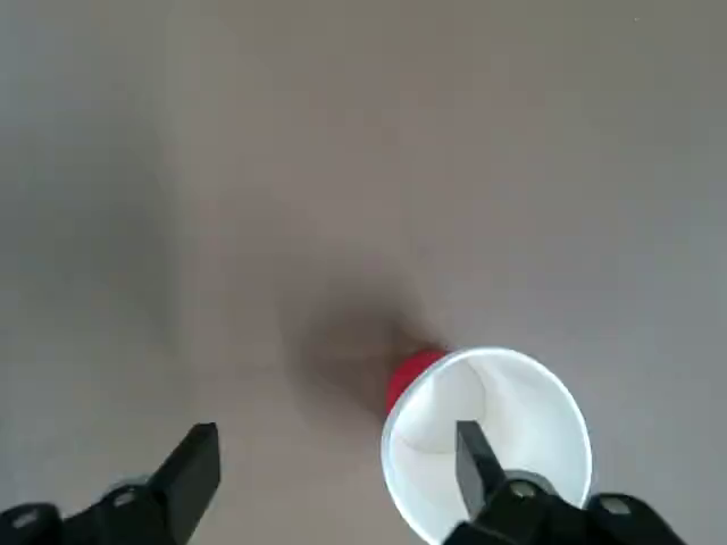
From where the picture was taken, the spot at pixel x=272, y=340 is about 22.9 centimeters away.
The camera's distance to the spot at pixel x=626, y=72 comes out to 25.4 centimeters.
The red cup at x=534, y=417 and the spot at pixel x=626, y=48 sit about 21.9 centimeters from each other.
